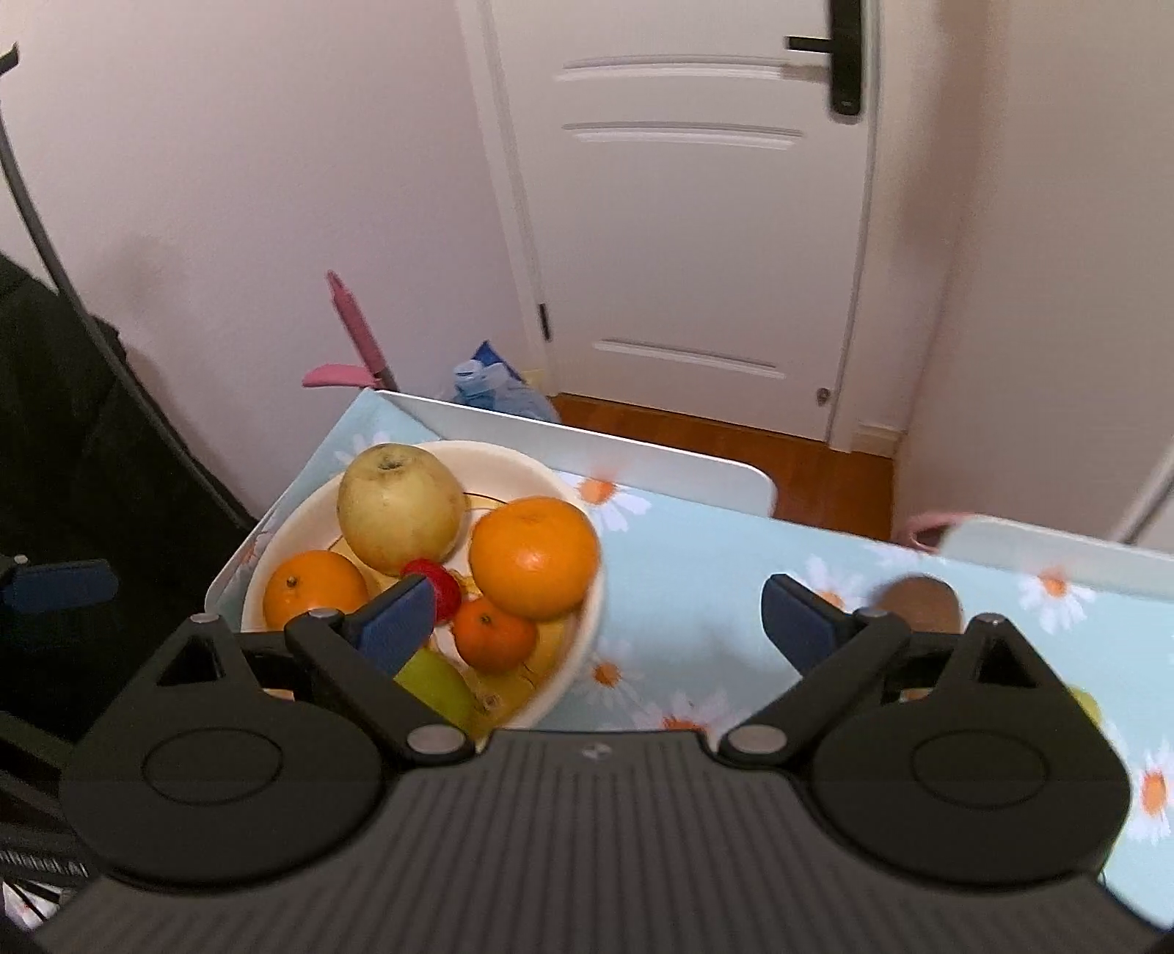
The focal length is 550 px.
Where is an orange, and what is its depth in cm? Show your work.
Position in the image: (536, 548)
Edge pixels: (478, 587), (593, 529)
Size in the image = sqrt((593 - 478)^2 + (587 - 529)^2) = 129 px
Actual size ≈ 5.6 cm
Depth = focal length * actual size / size in the image = 550 * 5.6 / 129 = 23.9 cm
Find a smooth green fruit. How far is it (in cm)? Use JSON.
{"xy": [430, 677], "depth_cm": 20.7}
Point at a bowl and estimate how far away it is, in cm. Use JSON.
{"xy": [495, 475], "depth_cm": 31.7}
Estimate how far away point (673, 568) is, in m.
0.29
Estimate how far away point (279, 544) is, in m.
0.29
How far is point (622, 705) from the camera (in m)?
0.24
